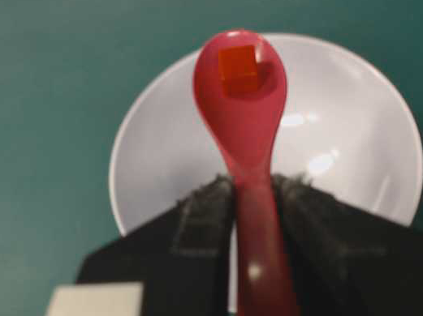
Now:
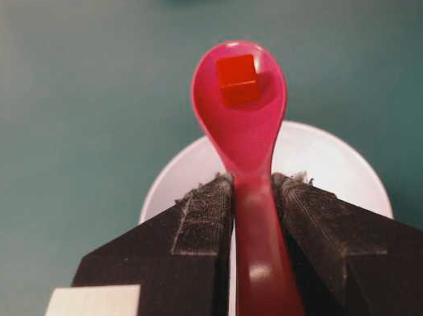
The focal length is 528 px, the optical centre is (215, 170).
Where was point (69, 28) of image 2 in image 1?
out of view
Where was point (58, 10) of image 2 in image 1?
out of view
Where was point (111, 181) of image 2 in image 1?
[83, 124]
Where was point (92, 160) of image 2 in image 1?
[61, 100]
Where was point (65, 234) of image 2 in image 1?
[31, 185]
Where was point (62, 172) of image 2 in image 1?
[26, 116]
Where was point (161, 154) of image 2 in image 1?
[141, 90]
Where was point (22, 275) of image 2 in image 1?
out of view
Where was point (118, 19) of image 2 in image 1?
out of view
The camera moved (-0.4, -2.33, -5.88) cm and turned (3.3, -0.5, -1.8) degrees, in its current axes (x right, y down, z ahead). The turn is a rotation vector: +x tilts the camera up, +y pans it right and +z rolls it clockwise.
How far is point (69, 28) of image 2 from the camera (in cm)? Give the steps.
Match in image 1: out of view, so can't triangulate
Estimated depth ≈ 54.7 cm
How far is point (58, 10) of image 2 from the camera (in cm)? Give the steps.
Match in image 1: out of view, so can't triangulate
Estimated depth ≈ 56.6 cm
